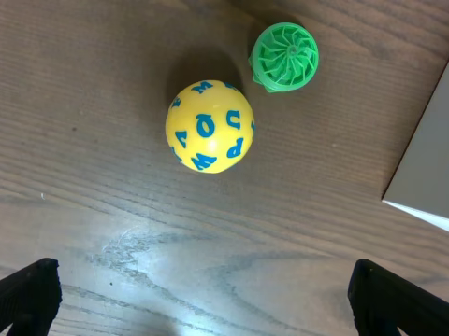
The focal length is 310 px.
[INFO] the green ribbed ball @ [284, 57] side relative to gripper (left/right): right
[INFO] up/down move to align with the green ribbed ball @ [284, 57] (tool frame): up 4.8 centimeters
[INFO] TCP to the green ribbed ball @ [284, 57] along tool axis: 17.0 centimeters
